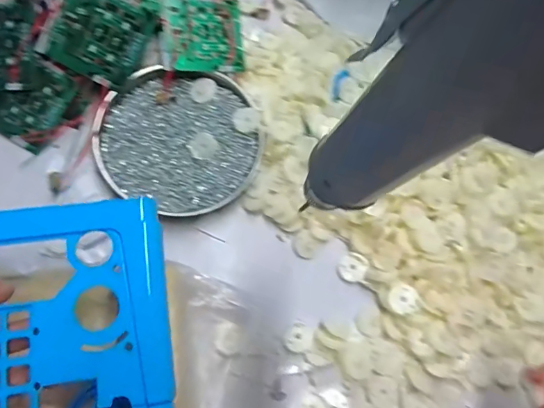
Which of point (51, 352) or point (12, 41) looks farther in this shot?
point (12, 41)

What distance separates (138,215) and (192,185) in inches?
4.28

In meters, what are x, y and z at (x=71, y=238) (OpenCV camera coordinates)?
(-0.119, 0.020, 0.269)

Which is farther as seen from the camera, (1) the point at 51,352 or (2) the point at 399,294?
(2) the point at 399,294

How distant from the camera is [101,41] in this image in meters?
0.366

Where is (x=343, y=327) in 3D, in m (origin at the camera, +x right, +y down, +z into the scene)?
(0.056, 0.097, 0.379)

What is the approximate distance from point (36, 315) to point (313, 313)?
0.686 ft

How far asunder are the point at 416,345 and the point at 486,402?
0.238ft

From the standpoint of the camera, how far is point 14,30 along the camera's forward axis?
1.165 feet

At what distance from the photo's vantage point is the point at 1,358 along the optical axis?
0.826ft

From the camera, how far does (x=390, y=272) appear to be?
1.239ft

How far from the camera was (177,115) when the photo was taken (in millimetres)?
403

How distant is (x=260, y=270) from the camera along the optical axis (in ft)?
1.264

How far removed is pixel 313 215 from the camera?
1.308ft

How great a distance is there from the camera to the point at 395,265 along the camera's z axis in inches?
14.85

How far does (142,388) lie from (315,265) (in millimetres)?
178

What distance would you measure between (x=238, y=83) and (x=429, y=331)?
0.256 metres

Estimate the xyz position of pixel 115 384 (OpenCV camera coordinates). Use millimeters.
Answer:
(-88, 100, 259)

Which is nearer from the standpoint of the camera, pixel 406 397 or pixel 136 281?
pixel 136 281

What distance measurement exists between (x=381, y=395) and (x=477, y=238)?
0.471 feet

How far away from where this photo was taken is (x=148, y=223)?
0.940 feet
